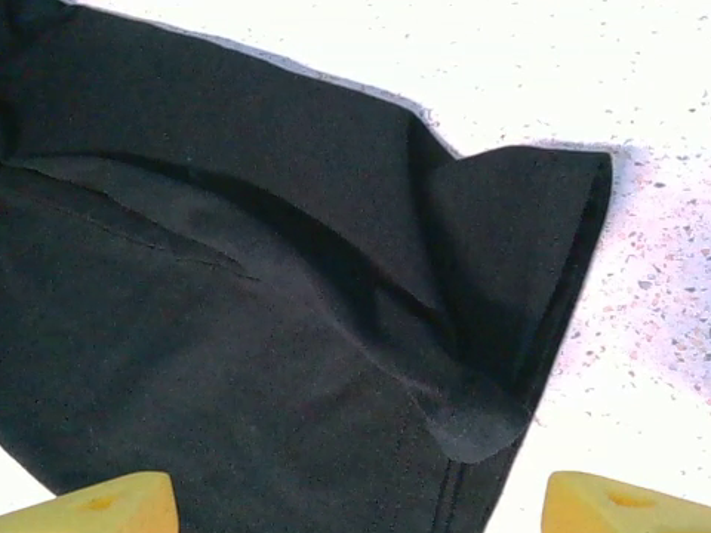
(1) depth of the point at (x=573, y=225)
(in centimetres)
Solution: ~22.4cm
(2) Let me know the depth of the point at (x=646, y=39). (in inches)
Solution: ~9.3in
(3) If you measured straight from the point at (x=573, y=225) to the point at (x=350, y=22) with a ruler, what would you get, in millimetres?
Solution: ~160mm
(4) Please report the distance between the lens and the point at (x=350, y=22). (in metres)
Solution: ~0.302m
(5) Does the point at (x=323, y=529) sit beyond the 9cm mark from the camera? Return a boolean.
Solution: true
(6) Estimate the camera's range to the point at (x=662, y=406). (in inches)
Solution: ~7.7in
